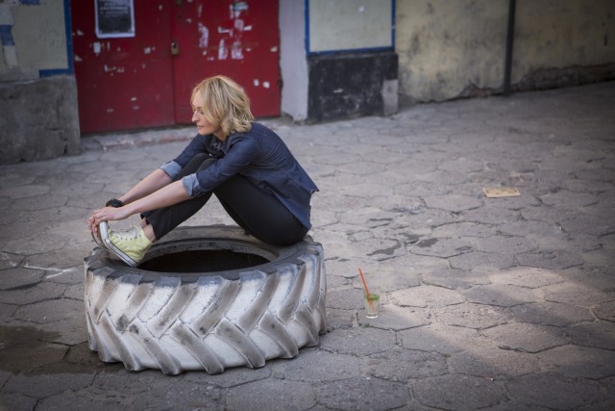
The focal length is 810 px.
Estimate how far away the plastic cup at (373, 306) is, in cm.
398.6
